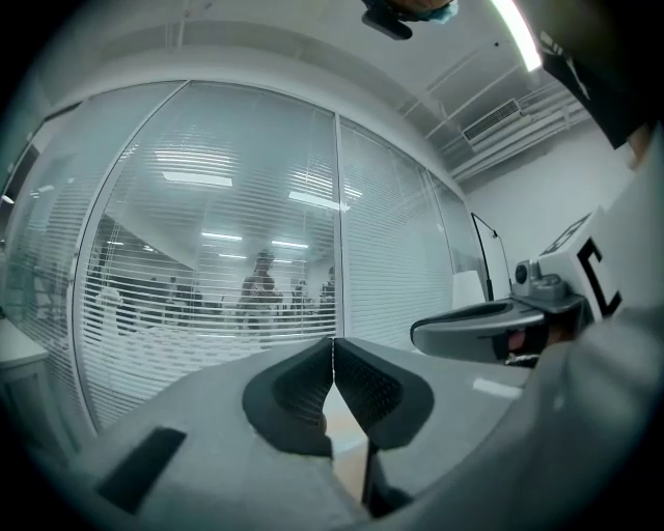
Query: Pixel (241, 247) closer than 300 mm to the lens?
Result: no
Query: Can you tell me whether pixel (398, 131) or pixel (205, 340) is closer to the camera?
Result: pixel (205, 340)
Query: If I'm looking through this camera, how far away is pixel (445, 286) in millimeters? Digits only.
Result: 1000
Query: Is pixel (199, 360) further away from the camera than pixel (446, 216)?
Result: no
Query: So how far away from us is pixel (274, 191) in this picture in millimeters? Digits only.
Result: 593
